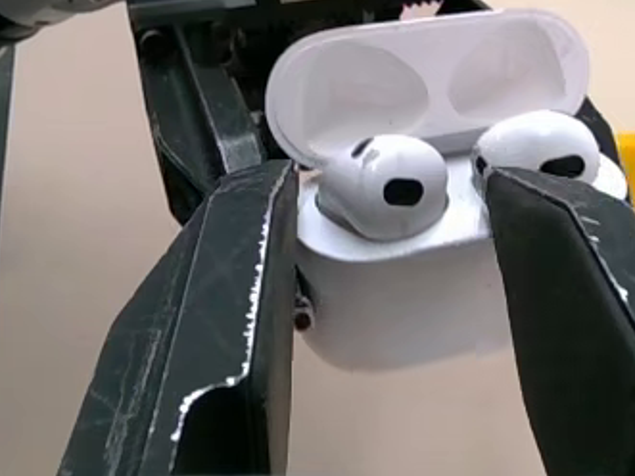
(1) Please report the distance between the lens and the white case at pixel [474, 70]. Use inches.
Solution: About 5.0 inches
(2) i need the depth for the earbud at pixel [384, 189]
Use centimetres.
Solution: About 10.7 centimetres
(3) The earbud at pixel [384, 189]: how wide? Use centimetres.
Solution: About 1.9 centimetres
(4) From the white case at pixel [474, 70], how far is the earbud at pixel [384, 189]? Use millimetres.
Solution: About 32 millimetres
